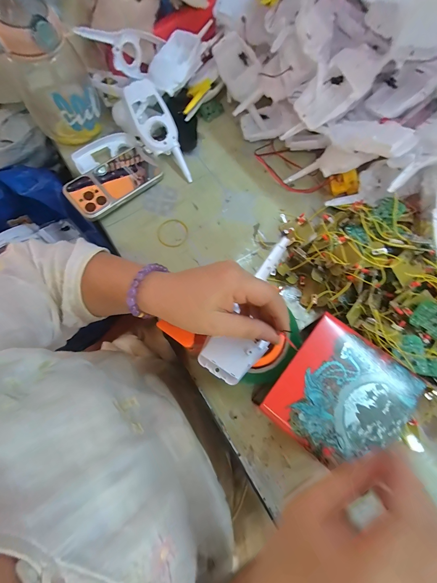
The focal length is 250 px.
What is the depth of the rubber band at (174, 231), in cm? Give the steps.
Edge pixels: (156, 233), (188, 233)
Physical span ~ 5.0 cm
Span in the image = 188 - 156 = 32 px
Distance from the camera = focal length * physical span / span in the image = 250 * 5.0 / 32 = 39.1 cm
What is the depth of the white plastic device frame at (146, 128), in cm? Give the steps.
Edge pixels: (144, 78), (189, 182)
Physical span ~ 18.5 cm
Span in the image = sqrt((189 - 144)**2 + (182 - 78)**2) = 113 px
Distance from the camera = focal length * physical span / span in the image = 250 * 18.5 / 113 = 40.9 cm
